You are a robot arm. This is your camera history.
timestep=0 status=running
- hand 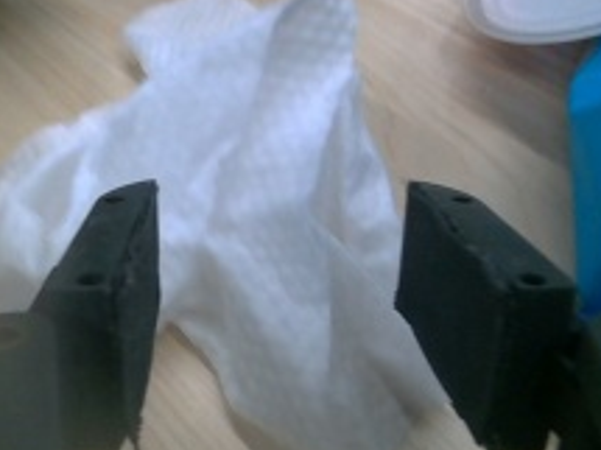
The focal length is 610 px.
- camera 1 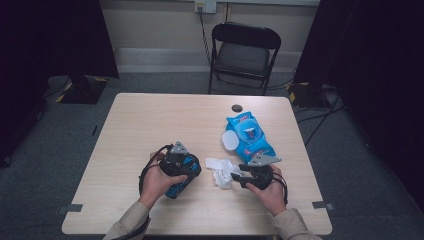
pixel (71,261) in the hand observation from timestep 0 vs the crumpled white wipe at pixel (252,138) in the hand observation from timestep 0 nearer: pixel (71,261) in the hand observation from timestep 0
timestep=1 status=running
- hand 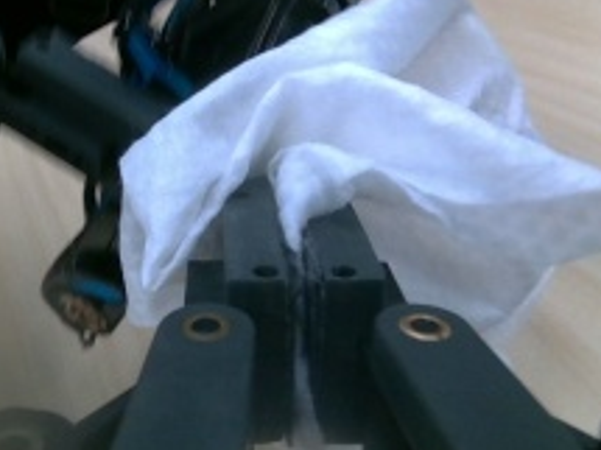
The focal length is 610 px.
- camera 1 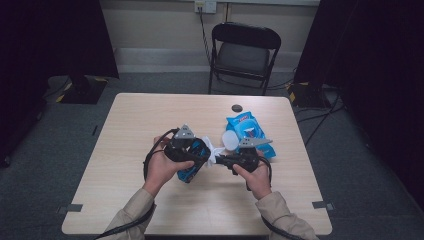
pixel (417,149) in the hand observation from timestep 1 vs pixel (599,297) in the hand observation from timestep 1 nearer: pixel (417,149) in the hand observation from timestep 1
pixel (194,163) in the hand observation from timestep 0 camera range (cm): 15.3
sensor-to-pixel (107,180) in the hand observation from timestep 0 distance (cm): 15.3
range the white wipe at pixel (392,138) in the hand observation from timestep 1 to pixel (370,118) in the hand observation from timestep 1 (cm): 0.5
